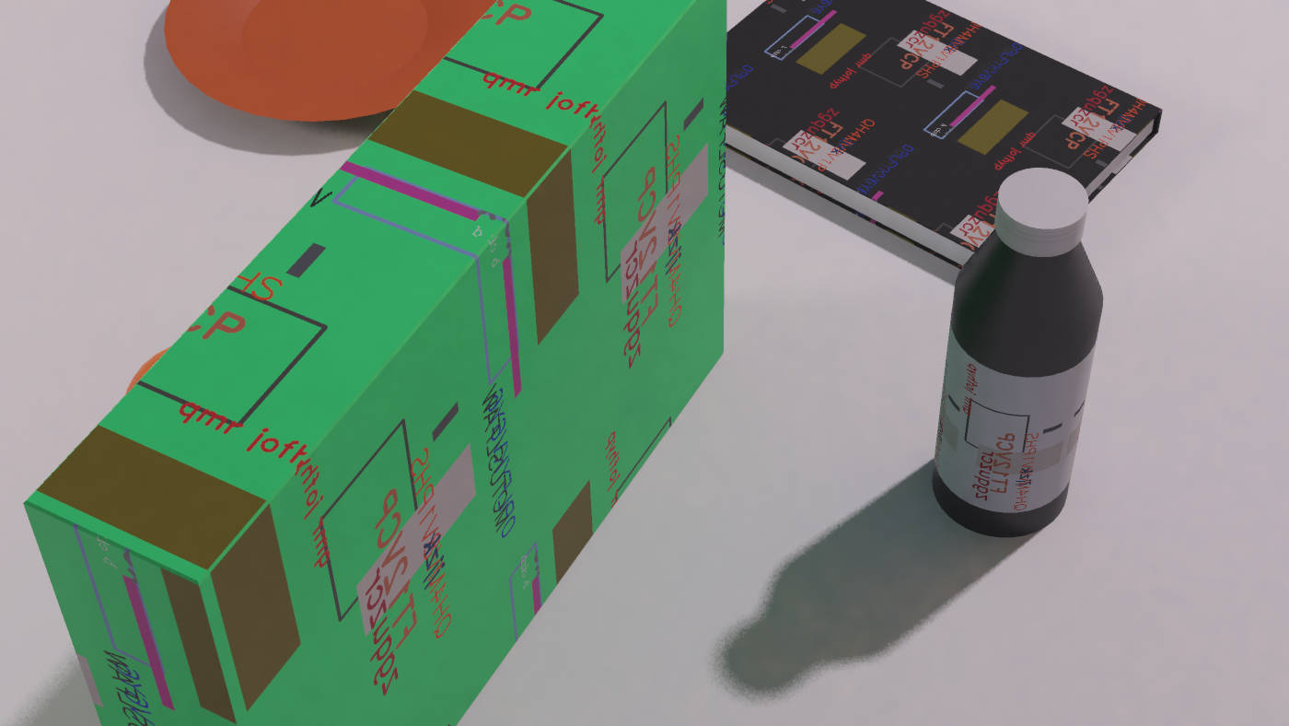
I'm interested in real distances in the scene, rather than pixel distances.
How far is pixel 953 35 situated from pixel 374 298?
0.444m

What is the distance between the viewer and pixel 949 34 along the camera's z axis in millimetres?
1022

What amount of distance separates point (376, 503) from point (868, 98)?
1.326 ft

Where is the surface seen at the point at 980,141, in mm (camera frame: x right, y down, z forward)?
(146, -96, 973)

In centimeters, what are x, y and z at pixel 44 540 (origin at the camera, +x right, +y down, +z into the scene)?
(-16.6, 4.9, 61.9)

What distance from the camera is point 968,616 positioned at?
2.687ft

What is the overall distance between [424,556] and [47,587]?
197 millimetres

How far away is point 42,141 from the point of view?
1.006 meters

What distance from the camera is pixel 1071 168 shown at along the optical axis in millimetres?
960

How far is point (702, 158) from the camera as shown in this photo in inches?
31.91

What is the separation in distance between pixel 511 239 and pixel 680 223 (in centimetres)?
13.8

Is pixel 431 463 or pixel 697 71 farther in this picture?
pixel 697 71

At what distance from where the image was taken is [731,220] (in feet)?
3.159

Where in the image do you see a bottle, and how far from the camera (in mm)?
(1018,361), 772 mm

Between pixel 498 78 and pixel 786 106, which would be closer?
pixel 498 78

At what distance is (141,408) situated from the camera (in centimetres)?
63.2

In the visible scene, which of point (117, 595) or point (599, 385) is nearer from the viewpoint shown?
point (117, 595)

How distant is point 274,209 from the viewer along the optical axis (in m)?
0.973
